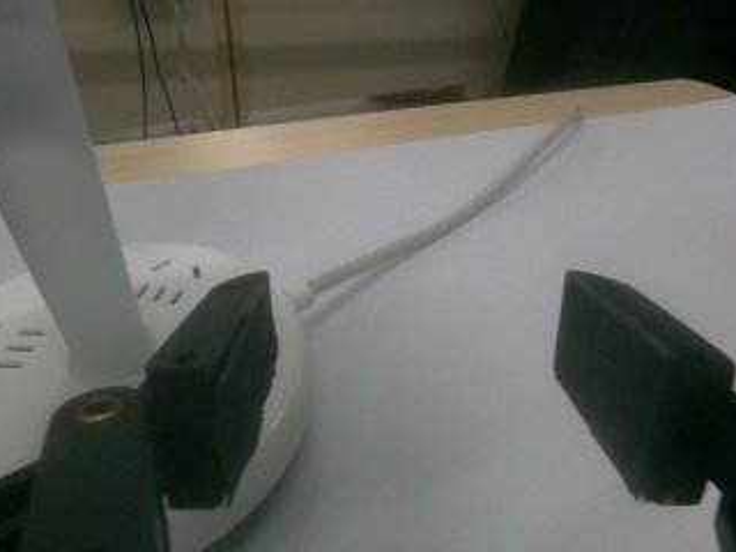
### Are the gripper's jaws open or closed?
The gripper's jaws are open, with a wide gap between them.

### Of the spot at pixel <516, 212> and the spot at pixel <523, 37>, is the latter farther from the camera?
yep

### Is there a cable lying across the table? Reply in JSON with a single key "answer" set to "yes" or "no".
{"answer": "yes"}

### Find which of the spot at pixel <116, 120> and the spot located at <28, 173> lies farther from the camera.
spot at pixel <116, 120>

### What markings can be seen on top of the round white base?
The top of the round white base has groups of short, narrow slots.

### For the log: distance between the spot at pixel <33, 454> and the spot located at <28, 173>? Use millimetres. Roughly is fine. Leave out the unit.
70

